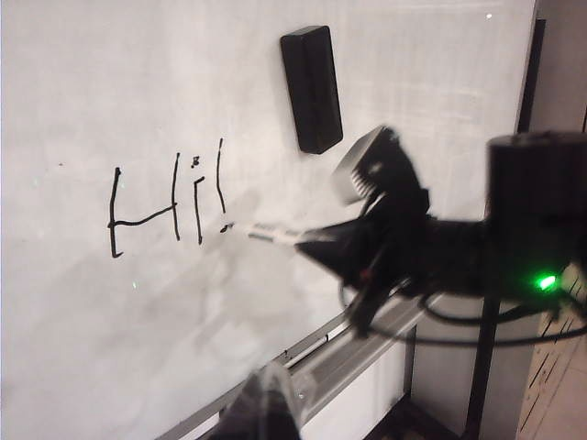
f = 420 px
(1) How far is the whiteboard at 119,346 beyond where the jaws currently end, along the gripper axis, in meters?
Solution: Approximately 0.198 meters.
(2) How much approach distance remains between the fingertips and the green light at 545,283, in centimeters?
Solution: The green light at 545,283 is 14.1 centimeters ahead.
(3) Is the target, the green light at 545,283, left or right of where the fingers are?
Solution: Right!
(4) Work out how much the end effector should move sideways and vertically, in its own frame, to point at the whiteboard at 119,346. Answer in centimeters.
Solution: The sideways and vertical offset from the gripper's axis to the whiteboard at 119,346 is 15.0 centimeters to the left and 19.1 centimeters down.
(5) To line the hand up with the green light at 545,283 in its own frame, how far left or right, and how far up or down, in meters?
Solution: Move 0.156 meters to the right and 0.078 meters down.
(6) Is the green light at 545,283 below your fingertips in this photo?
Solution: No.
